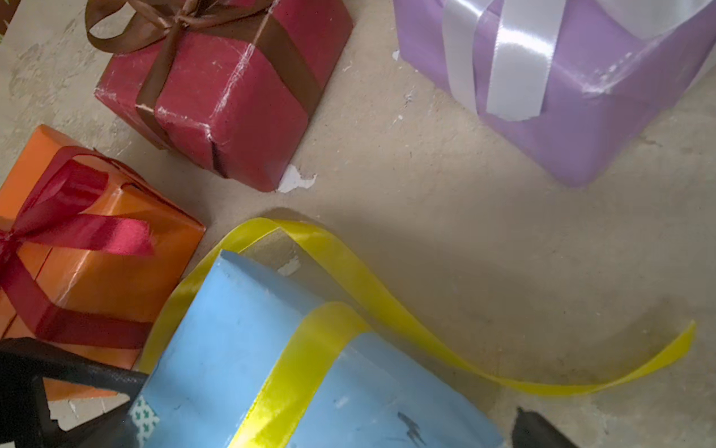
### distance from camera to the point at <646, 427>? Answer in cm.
In this image, the depth of the point at <646, 427> is roughly 17.6 cm.

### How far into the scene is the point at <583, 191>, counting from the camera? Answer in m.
Seen from the camera, the point at <583, 191> lies at a depth of 0.211 m.

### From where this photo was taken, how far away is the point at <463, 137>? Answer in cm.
In this image, the depth of the point at <463, 137> is roughly 24.0 cm.

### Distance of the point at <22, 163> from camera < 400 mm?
Yes

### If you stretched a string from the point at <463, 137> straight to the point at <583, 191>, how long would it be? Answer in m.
The straight-line distance between the point at <463, 137> and the point at <583, 191> is 0.069 m.

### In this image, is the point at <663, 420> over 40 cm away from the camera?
No

